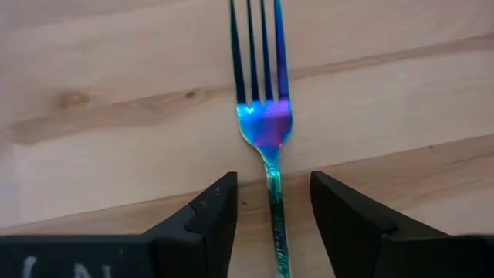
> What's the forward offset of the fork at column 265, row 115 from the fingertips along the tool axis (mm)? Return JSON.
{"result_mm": 18}
